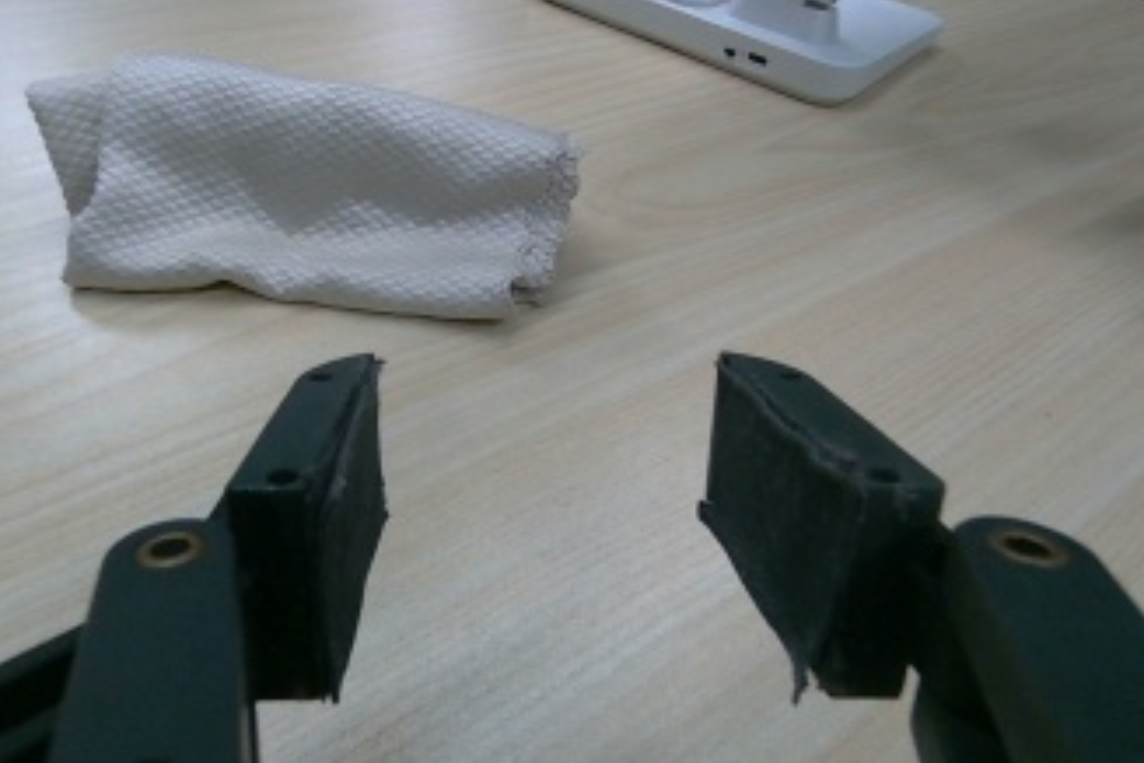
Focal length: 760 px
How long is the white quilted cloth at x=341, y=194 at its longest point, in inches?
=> around 5 inches
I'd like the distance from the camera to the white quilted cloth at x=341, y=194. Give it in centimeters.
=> around 21 centimeters
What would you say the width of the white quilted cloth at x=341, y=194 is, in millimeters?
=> around 58 millimeters
